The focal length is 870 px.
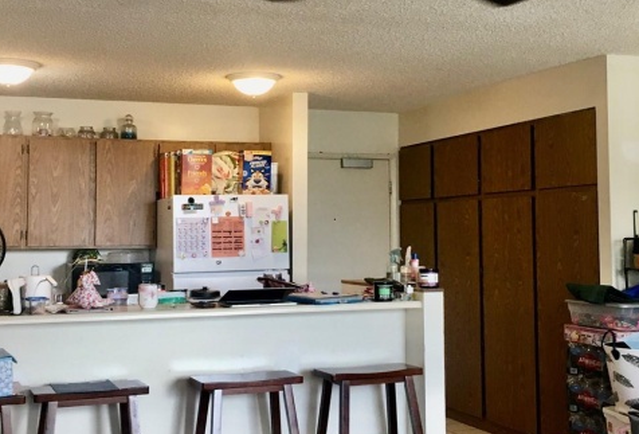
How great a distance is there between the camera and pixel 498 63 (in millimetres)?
5085

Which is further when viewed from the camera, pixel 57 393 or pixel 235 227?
pixel 235 227

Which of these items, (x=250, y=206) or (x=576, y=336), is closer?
(x=576, y=336)

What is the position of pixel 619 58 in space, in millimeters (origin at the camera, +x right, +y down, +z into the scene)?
(1657, -875, 4803)

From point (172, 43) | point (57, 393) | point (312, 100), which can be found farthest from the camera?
point (312, 100)

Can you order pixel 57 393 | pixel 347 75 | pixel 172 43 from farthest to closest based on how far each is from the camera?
pixel 347 75, pixel 172 43, pixel 57 393

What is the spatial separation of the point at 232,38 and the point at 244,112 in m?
2.40

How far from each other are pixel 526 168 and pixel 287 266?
172cm

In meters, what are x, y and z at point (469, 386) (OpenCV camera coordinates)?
(1.04, 1.17, 6.13)

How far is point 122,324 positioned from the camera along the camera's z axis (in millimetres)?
3928

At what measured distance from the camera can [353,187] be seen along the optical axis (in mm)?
7032

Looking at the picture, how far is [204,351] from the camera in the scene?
4.07 metres

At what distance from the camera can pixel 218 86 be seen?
18.9ft

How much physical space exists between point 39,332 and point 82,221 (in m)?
2.30

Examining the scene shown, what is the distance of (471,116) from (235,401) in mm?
2898

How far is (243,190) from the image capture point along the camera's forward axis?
239 inches

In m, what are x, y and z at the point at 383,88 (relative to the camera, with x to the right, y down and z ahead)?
(0.43, -0.87, 5.89)

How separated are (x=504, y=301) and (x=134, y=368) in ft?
8.82

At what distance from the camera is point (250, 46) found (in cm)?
456

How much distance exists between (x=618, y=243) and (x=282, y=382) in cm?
210

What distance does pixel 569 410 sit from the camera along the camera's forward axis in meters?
4.69

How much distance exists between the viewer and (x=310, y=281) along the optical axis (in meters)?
6.96

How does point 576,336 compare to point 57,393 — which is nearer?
point 57,393
